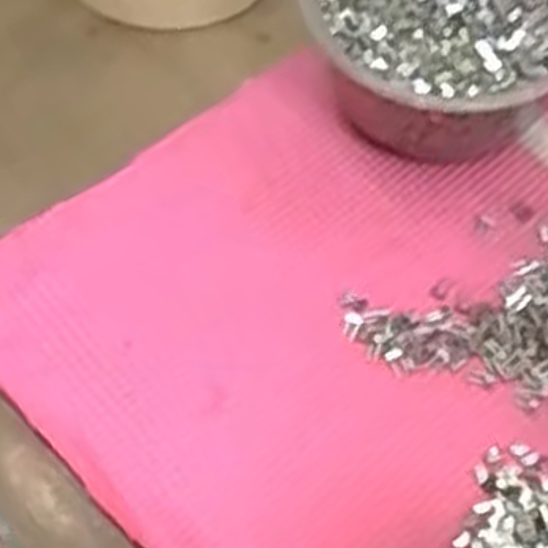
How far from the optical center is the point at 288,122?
0.488 metres

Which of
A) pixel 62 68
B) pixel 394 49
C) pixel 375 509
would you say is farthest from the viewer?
pixel 62 68

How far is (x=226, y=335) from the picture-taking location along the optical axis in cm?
43.6

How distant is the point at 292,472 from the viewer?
1.318ft

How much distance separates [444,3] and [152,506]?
0.751 ft

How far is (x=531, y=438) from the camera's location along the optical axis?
0.408 m

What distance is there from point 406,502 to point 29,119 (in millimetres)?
219

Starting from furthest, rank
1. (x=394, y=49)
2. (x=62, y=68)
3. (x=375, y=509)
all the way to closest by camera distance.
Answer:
(x=62, y=68), (x=394, y=49), (x=375, y=509)

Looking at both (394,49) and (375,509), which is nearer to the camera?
(375,509)

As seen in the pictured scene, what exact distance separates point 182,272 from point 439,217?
0.334ft

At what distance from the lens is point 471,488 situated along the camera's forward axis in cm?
39.8

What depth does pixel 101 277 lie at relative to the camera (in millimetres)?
448

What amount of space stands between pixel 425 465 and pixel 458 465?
0.46 inches

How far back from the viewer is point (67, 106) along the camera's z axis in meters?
0.494

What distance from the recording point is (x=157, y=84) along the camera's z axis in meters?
0.502

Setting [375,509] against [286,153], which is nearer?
[375,509]

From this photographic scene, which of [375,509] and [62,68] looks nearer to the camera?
[375,509]

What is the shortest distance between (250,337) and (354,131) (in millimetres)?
101

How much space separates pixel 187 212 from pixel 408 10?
0.119 meters

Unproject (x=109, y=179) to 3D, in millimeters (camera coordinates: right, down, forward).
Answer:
(-63, -36, 474)

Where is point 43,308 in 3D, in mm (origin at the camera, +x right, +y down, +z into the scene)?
(-83, 13, 440)

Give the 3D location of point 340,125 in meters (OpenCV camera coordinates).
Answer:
(0.027, -0.059, 0.484)

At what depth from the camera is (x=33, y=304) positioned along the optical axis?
1.445ft
